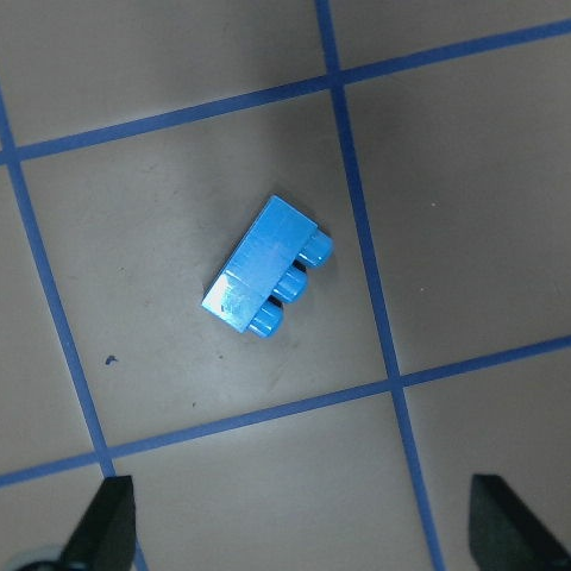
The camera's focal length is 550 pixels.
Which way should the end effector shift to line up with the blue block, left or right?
left

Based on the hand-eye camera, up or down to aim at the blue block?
up

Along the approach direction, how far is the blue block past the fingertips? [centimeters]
23.0 cm

